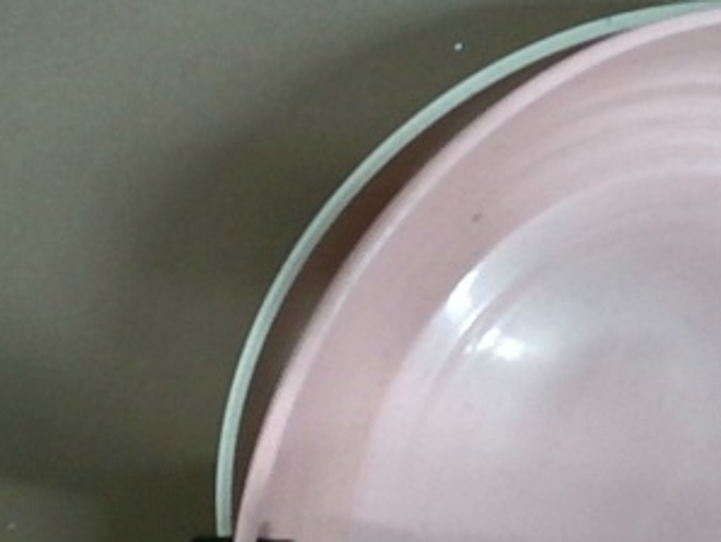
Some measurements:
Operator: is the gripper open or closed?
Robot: you can't really tell, since only some small dark bits show at the bottom edge.
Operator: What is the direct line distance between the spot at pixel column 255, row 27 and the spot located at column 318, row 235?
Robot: Just about 4.4 cm.
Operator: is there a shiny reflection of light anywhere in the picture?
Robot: yes, there are bright glints toward the right side.
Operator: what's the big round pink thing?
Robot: it looks like a glossy plate or shallow dish.
